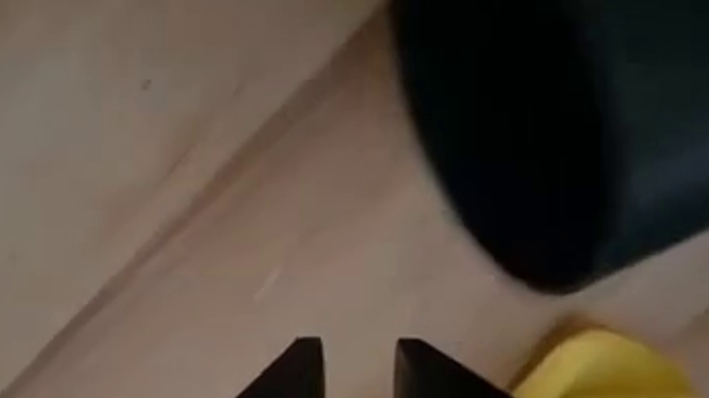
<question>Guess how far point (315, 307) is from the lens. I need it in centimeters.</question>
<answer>18.7</answer>
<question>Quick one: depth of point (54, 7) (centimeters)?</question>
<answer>12.5</answer>
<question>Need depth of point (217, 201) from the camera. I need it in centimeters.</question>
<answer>15.9</answer>
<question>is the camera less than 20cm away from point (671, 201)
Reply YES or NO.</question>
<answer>YES.</answer>
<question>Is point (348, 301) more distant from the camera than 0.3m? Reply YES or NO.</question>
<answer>NO.</answer>
